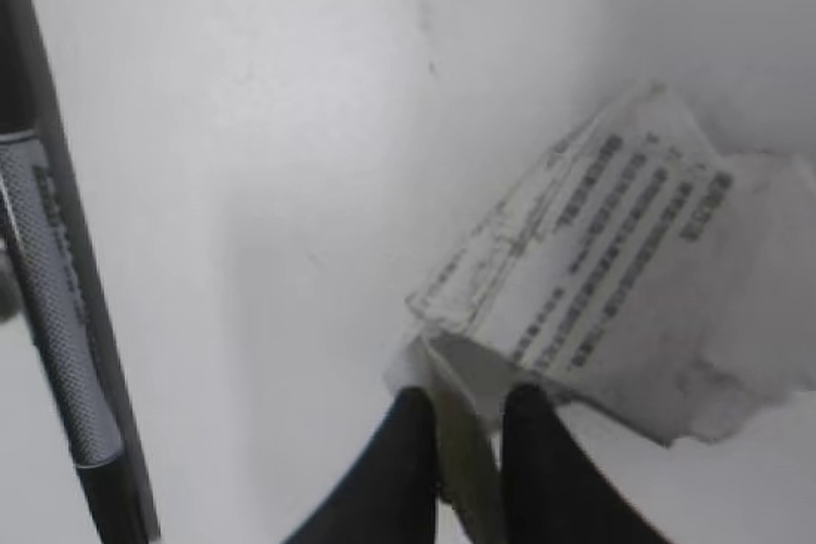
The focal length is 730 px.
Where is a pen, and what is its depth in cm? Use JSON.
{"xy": [66, 289], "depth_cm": 12.6}
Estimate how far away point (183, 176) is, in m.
0.123
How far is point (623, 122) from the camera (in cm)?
10.8
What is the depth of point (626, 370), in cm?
11.2
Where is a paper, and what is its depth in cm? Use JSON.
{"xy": [641, 283], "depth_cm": 10.9}
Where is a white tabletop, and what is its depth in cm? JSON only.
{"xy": [253, 141], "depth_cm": 12.0}
